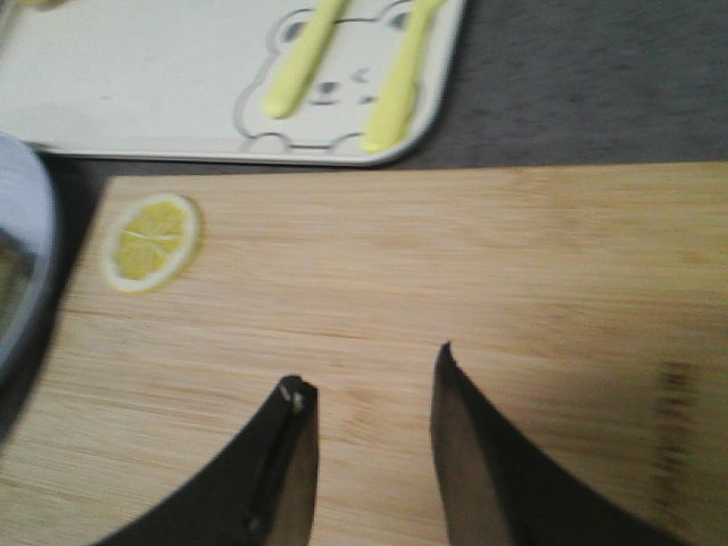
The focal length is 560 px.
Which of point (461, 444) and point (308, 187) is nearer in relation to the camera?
point (461, 444)

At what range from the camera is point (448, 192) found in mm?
261

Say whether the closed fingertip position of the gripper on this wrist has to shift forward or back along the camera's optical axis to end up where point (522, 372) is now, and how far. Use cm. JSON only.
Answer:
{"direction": "forward", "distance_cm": 10.7}

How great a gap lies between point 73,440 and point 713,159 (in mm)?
324

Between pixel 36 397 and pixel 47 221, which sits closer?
pixel 36 397

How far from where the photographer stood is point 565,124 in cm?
27.2

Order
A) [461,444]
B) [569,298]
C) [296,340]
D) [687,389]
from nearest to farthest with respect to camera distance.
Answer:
[461,444] < [687,389] < [569,298] < [296,340]

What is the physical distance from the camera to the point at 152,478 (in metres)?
0.258

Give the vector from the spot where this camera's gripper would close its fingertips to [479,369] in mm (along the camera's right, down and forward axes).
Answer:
(46, 13, 113)

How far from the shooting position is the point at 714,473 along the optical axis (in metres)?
0.193

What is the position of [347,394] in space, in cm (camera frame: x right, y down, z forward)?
(-0.6, 5.8, 24.3)

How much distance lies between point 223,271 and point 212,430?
78 millimetres

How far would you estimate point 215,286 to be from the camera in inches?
11.18

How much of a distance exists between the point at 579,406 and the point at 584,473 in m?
0.024

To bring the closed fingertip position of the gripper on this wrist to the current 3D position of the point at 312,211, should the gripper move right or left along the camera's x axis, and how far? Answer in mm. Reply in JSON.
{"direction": "left", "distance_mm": 27}

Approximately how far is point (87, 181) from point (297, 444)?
32.1 cm

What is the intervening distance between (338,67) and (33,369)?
0.794 feet

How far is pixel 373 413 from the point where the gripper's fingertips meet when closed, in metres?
0.124

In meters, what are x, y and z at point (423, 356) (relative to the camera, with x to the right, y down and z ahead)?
(0.027, 0.041, 0.238)

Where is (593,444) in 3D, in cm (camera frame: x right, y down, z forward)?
(8.6, 6.8, 20.8)

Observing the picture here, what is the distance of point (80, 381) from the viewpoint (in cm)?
28.9

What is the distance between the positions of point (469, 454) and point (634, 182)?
192 millimetres

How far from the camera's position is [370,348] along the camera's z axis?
24.7cm

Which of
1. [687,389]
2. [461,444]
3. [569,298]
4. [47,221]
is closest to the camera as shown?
[461,444]

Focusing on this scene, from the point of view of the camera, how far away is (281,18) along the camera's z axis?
0.354 m

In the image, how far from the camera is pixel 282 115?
32.1 cm

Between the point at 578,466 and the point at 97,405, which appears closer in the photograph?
the point at 578,466
